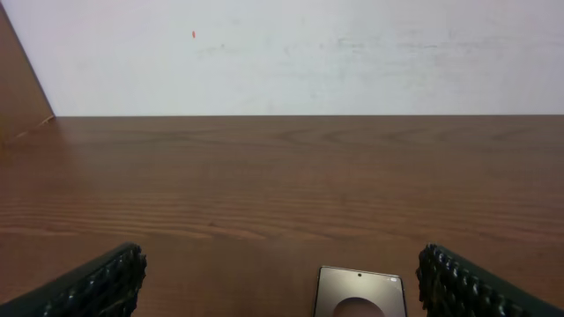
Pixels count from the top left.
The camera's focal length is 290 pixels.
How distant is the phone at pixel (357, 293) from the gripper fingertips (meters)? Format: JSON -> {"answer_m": 0.191}
